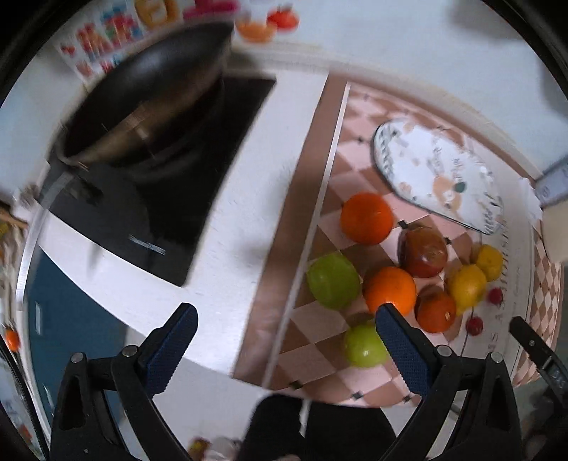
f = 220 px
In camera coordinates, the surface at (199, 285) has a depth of 26.1 cm.
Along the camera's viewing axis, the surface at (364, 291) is 24.6 cm out.
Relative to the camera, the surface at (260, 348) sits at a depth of 24.1 cm.
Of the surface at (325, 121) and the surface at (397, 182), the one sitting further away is the surface at (325, 121).
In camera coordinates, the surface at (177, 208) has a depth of 28.1 cm.
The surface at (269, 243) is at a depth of 27.0 cm.
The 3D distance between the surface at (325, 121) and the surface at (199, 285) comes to 31.1 cm.
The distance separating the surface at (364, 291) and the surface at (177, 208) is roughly 27.3 cm.
